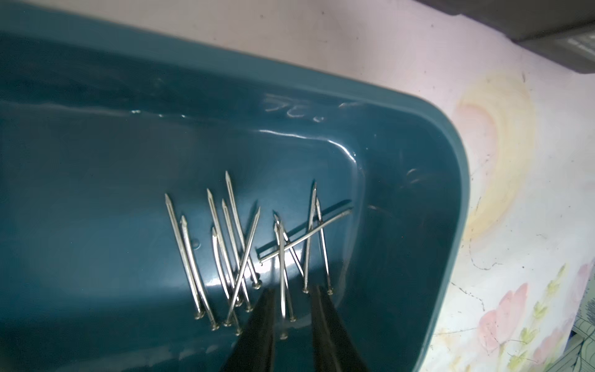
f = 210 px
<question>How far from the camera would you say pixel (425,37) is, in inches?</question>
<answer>5.5</answer>
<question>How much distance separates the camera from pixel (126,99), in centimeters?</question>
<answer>8.8</answer>
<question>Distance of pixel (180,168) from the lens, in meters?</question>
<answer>0.106</answer>
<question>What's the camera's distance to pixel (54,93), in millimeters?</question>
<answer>80</answer>
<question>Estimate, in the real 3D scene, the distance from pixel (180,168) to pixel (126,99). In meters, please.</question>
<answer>0.034</answer>
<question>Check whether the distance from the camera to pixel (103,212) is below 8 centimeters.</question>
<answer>nope</answer>
